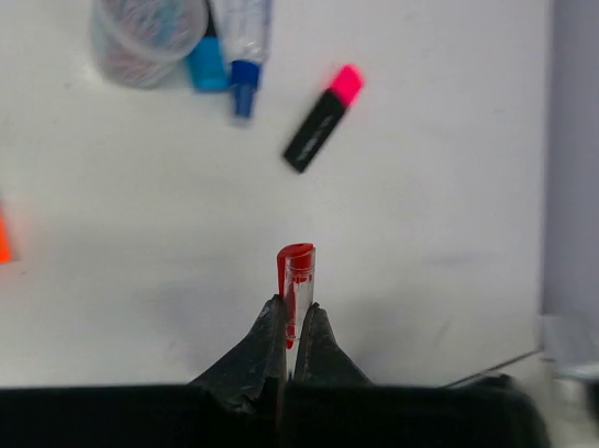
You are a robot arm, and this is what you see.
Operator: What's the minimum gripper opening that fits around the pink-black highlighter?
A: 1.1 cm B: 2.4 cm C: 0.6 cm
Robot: B
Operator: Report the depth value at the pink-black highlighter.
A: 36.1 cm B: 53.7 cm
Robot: A
